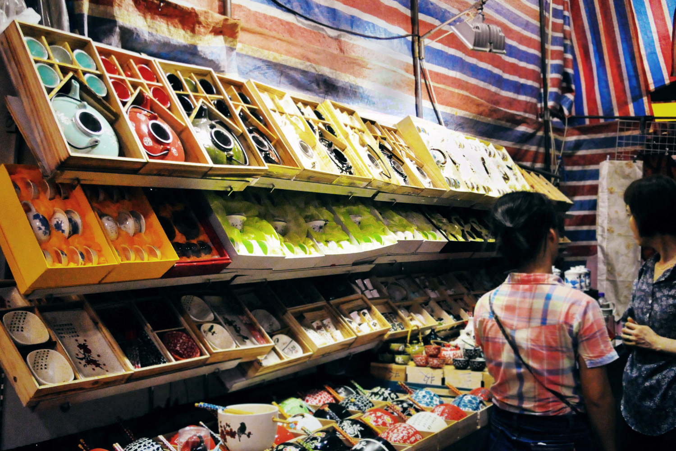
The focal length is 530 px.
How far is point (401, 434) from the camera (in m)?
2.135
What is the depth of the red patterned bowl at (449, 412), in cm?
246.1
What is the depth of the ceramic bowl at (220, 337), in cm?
215.0
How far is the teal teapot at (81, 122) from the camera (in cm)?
169.3
